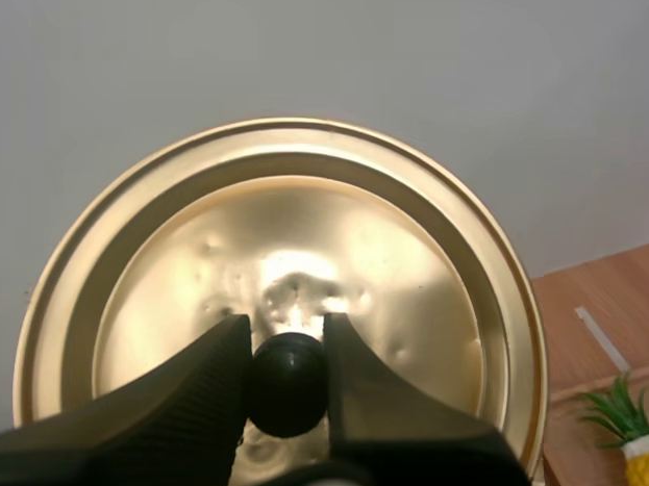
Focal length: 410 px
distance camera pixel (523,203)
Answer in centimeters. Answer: 42.0
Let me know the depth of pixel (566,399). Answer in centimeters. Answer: 40.5
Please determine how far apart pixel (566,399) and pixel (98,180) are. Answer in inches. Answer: 18.8
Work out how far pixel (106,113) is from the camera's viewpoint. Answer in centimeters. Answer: 27.4
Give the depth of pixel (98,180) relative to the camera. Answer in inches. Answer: 12.2
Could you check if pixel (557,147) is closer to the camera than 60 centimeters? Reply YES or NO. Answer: YES
